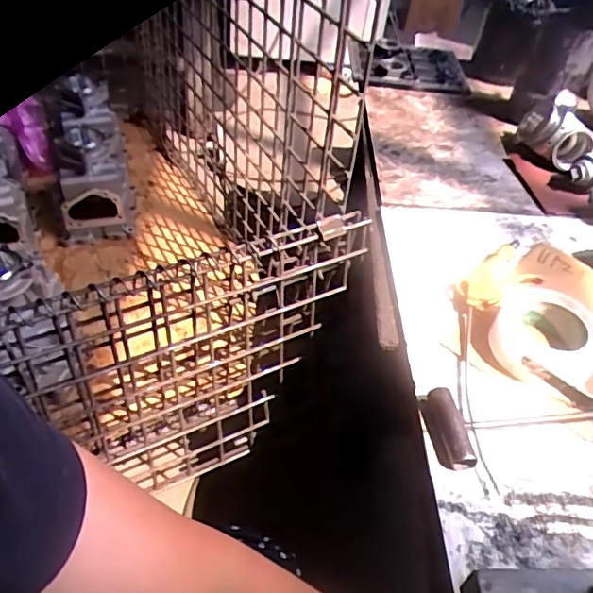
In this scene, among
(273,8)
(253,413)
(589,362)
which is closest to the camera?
(589,362)

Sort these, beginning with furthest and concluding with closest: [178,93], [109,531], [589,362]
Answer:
[178,93] > [589,362] > [109,531]

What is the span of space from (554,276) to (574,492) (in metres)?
0.33

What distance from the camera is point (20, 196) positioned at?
111.0cm

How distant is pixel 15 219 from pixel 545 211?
3.058 feet

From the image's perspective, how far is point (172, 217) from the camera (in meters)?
1.24

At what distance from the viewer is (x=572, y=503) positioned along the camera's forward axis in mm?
533

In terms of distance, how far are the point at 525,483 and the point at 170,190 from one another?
1.02 metres

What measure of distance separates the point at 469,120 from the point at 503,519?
0.78 metres

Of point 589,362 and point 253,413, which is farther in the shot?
point 253,413

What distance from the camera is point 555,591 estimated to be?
404mm

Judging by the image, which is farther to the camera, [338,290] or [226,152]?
[226,152]

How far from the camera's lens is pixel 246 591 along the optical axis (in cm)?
32.1

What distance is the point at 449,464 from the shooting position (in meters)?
0.54

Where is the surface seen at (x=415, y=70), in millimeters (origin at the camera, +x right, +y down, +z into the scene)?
(249, -472, 1162)

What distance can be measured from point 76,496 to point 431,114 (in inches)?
38.67

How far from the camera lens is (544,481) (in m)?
0.55

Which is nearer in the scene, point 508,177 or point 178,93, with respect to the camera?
point 508,177

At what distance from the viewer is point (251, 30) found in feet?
2.64

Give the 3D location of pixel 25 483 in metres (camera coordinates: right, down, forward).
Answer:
(-0.114, 0.079, 0.234)

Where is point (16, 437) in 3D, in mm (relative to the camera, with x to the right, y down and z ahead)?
(-119, 60, 238)

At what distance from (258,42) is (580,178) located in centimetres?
56.2

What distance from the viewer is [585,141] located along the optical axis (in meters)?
0.97
